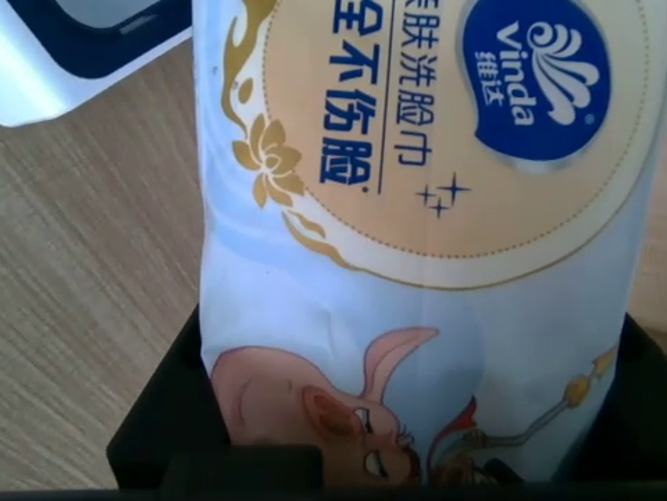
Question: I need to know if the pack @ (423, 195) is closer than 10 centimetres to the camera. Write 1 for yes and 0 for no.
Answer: 1

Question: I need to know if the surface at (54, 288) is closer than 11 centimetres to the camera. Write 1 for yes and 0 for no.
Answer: 0

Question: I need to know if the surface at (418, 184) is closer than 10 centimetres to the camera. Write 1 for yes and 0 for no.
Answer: 1

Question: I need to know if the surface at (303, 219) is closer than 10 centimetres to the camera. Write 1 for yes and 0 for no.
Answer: 1

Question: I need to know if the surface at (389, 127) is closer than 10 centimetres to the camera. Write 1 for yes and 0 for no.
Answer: 1

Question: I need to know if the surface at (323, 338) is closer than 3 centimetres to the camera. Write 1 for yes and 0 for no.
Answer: 0

